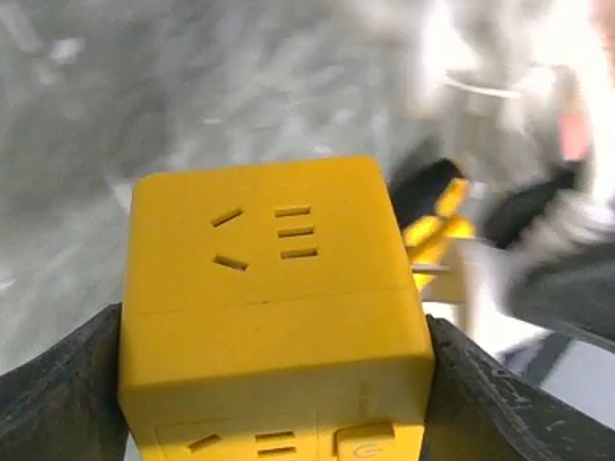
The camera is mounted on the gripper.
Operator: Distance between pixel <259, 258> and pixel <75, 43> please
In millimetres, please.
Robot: 120 mm.
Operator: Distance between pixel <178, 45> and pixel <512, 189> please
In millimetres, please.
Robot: 133 mm.
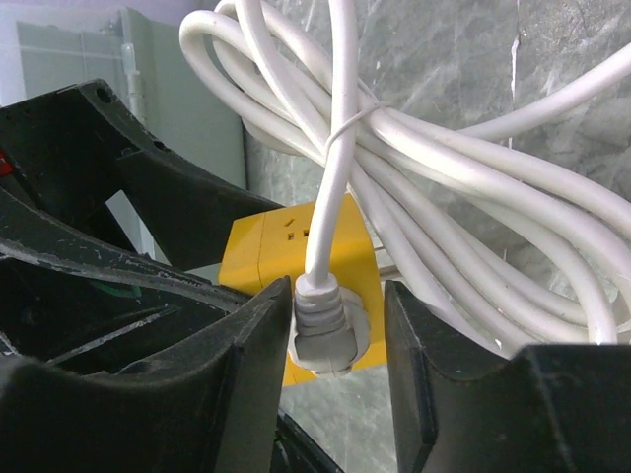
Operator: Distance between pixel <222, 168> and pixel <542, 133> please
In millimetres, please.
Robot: 337 mm.
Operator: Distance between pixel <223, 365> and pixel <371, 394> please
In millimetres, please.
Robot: 261 mm.
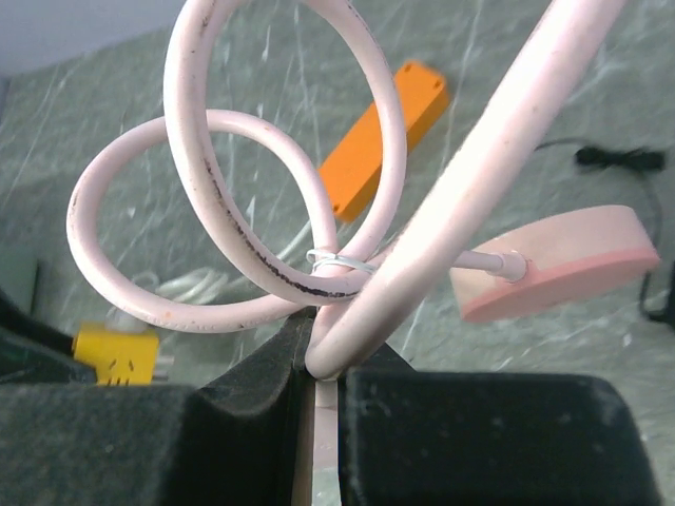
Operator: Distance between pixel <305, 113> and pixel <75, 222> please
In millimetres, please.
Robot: 407 mm.
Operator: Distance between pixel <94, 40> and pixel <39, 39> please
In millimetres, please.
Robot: 84 mm.
